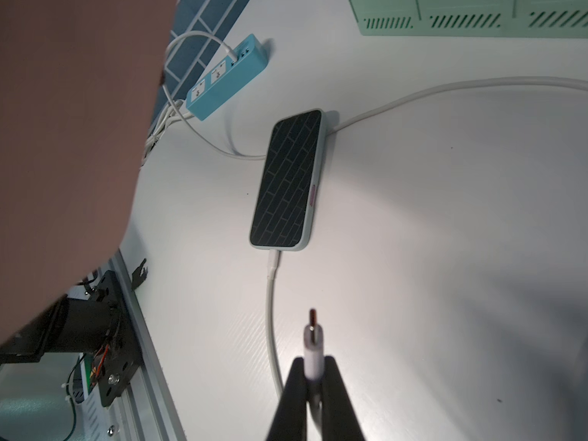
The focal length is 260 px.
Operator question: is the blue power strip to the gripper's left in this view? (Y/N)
Y.
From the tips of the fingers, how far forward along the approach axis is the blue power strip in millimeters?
397
